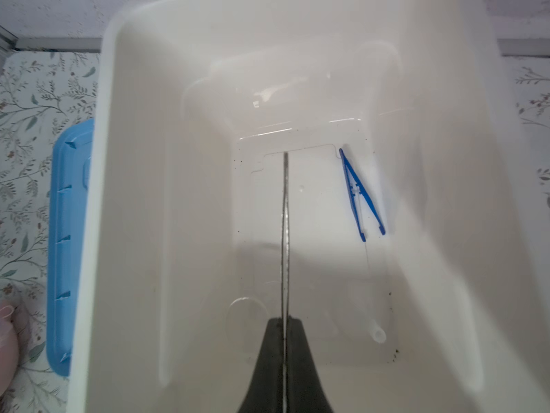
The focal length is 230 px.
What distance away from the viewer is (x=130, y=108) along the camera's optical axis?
0.170 meters

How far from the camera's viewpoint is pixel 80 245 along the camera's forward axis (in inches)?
13.90

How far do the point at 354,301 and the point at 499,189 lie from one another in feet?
0.614

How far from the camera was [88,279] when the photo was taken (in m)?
0.137

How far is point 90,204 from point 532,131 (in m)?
0.423

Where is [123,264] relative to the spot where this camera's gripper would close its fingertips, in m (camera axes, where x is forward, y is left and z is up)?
(0.057, 0.099, 0.014)

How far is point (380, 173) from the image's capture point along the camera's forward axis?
26.8 cm

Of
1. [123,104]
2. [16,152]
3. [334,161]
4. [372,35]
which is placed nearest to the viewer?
[123,104]

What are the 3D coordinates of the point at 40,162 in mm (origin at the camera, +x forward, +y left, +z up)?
(407, 396, 69)

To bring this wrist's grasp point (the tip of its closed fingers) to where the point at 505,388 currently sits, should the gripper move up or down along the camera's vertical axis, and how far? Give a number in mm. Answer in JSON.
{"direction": "down", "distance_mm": 39}

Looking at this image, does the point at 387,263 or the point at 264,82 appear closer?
the point at 264,82

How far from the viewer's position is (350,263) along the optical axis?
263 millimetres

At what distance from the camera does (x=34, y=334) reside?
351mm

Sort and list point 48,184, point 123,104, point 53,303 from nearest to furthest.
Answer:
point 123,104 → point 53,303 → point 48,184

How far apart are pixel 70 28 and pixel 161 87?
440mm

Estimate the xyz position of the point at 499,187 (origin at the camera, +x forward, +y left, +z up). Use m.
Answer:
(0.104, -0.107, 0.009)

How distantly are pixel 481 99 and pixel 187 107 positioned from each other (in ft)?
0.741

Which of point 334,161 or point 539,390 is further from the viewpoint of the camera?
point 334,161

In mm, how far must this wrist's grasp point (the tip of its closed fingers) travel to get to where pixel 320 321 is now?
188

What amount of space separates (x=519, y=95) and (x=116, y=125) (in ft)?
1.349

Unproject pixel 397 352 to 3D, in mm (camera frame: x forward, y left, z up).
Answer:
(241, -131, -145)

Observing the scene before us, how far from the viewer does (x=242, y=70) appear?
0.219 m

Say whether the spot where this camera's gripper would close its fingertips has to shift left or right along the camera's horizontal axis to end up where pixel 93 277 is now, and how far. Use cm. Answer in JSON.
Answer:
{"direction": "left", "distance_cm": 10.6}

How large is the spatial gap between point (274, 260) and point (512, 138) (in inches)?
9.13

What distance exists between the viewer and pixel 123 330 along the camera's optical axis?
147 mm

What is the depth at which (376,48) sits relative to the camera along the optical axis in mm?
195

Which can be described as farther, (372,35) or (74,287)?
(74,287)
